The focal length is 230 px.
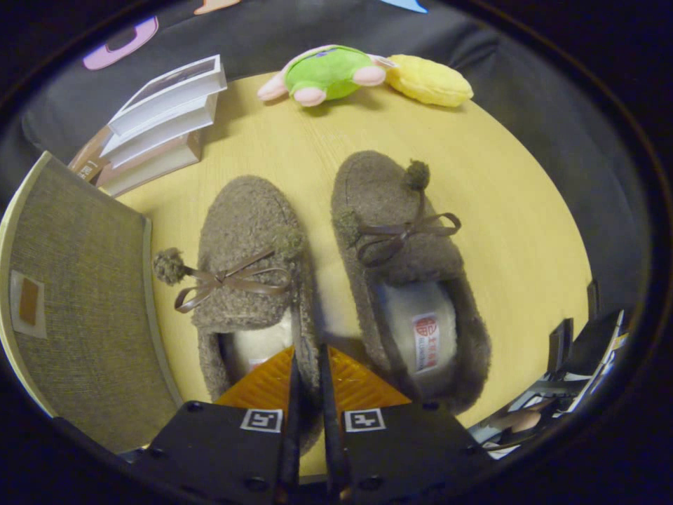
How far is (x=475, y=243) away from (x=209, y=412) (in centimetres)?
25.7

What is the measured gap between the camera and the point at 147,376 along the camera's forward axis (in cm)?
11.4

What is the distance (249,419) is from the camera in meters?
0.055

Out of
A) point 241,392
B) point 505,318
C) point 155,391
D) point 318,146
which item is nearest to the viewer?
point 241,392

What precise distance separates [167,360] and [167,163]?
260 millimetres

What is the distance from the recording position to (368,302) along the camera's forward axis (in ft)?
0.405

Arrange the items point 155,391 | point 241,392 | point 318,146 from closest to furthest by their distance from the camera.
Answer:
point 241,392 → point 155,391 → point 318,146

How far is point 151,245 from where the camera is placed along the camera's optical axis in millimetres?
194

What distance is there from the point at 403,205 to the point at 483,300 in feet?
0.459

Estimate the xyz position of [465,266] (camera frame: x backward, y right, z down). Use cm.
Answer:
(-19.9, 12.6, 1.4)

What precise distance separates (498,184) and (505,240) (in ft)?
0.327

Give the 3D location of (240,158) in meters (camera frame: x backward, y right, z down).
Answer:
(-0.239, -0.112, -0.131)

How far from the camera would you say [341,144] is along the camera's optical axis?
0.824ft

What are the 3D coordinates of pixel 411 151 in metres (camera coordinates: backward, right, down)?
(-0.253, 0.097, -0.146)

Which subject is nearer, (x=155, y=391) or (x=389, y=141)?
(x=155, y=391)

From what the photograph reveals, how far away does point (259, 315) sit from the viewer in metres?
0.116

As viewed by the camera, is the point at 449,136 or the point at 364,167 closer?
the point at 364,167

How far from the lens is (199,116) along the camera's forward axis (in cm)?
18.5

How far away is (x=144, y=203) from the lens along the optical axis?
0.700 ft

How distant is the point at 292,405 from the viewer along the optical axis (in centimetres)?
7.4

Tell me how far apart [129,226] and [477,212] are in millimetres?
372

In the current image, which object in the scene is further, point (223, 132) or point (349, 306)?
point (223, 132)

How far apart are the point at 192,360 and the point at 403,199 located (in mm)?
230
